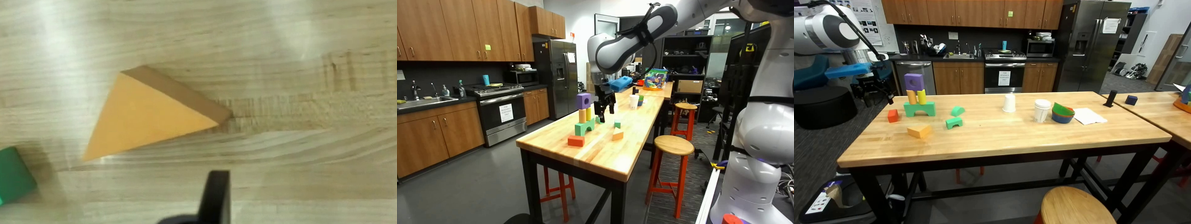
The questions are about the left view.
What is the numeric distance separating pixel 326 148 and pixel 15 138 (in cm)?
24.2

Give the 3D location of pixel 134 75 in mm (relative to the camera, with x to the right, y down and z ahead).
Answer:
(-40, -23, 298)

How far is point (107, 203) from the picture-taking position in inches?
14.28

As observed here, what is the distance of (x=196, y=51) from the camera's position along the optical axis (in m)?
0.315

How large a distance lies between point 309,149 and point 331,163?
0.019 meters

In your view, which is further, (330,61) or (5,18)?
(5,18)

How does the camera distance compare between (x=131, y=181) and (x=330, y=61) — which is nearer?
(x=330, y=61)

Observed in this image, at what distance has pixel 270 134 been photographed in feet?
1.022

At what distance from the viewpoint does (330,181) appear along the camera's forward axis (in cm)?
30.6

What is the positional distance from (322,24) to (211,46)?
7.8 cm

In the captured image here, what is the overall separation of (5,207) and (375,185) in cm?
29.9

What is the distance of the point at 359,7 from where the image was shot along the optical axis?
0.277m

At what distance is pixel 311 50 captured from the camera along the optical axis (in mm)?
291

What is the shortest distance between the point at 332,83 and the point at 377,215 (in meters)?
0.102

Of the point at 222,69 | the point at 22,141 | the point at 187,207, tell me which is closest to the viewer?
the point at 222,69

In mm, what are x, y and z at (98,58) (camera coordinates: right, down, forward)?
(-71, -38, 339)

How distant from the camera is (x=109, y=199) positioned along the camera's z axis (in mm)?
361

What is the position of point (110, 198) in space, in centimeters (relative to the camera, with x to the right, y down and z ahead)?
(-6.9, 6.9, 36.1)

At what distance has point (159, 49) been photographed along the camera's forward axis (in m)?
0.324

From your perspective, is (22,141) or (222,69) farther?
(22,141)

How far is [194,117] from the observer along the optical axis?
285mm

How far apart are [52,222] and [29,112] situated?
3.62 inches

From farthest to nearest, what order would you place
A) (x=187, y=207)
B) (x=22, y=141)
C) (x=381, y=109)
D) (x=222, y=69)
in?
(x=22, y=141) > (x=187, y=207) > (x=222, y=69) > (x=381, y=109)
